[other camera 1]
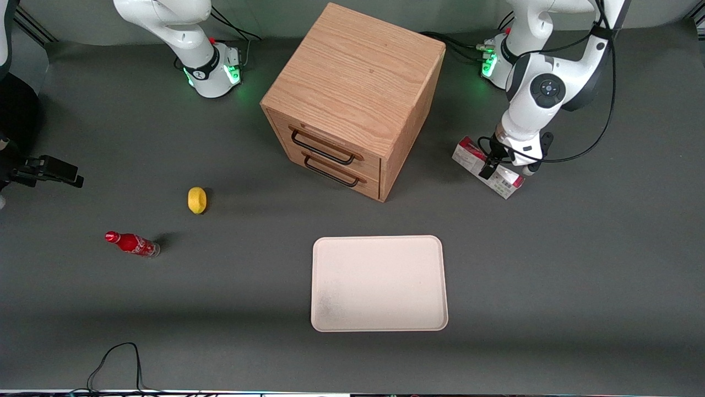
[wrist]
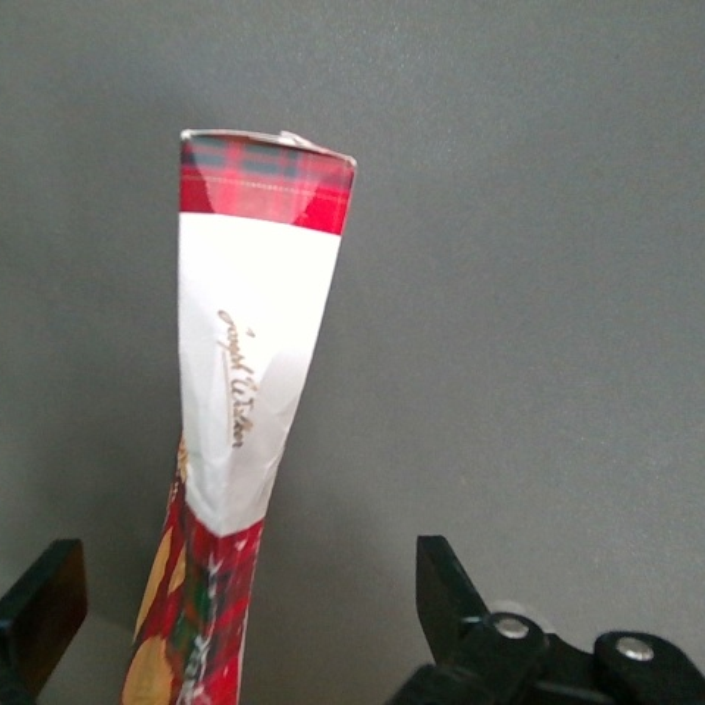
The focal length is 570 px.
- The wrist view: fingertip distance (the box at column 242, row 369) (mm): 61
